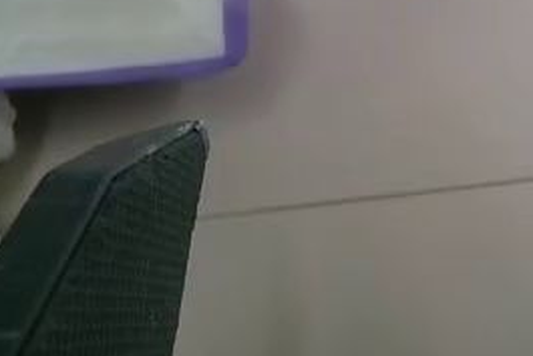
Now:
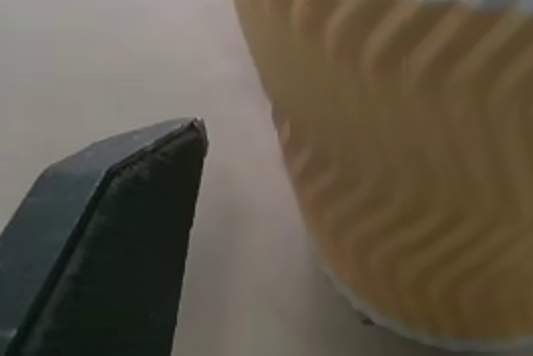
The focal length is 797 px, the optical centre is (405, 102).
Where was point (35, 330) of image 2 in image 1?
on the gripper
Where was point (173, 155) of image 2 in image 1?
on the gripper
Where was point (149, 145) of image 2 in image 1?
on the gripper
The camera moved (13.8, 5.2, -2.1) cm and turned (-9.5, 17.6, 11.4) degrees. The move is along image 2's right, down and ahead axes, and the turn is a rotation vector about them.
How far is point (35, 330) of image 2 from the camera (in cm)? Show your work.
Same point in image 1: it moves with the camera, so can't triangulate
Estimated depth ≈ 5.9 cm
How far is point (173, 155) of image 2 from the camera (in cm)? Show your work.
Same point in image 1: it moves with the camera, so can't triangulate
Estimated depth ≈ 9.4 cm
